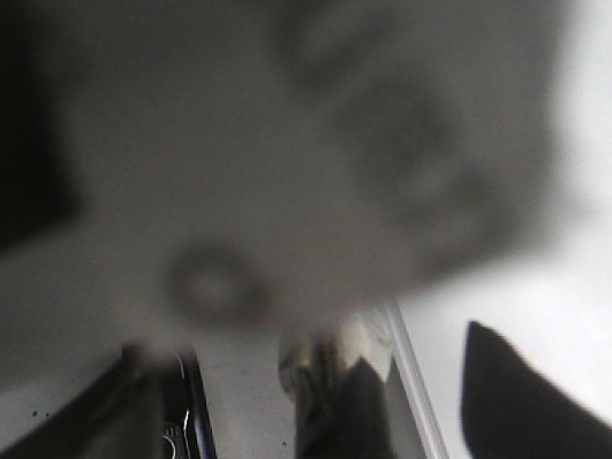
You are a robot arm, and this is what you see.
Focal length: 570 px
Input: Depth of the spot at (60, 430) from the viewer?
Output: 3.4 in
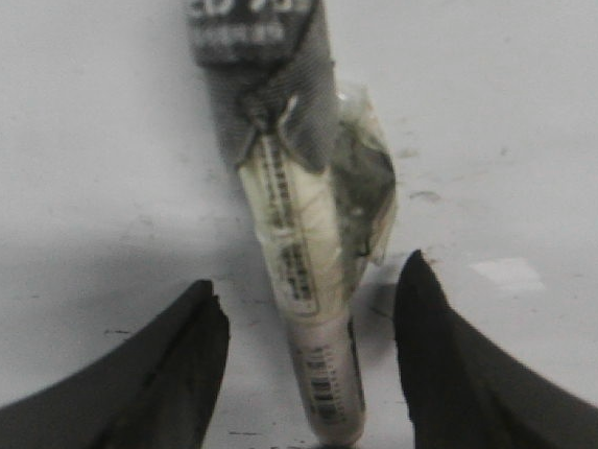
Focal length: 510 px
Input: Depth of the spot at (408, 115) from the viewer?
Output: 4.1 in
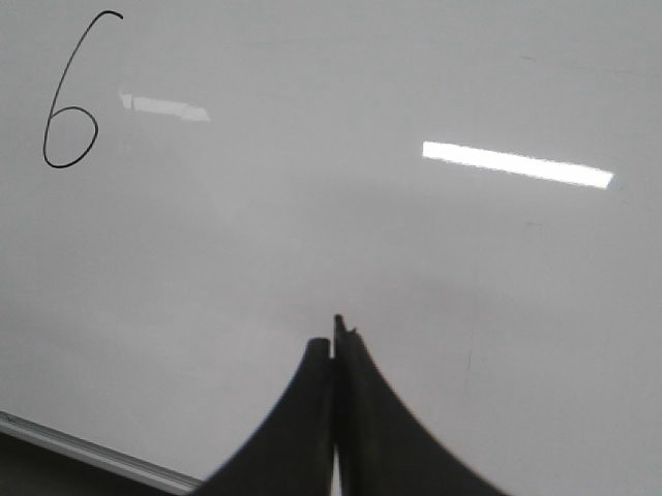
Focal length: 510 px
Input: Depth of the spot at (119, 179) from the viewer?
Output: 15.6 in
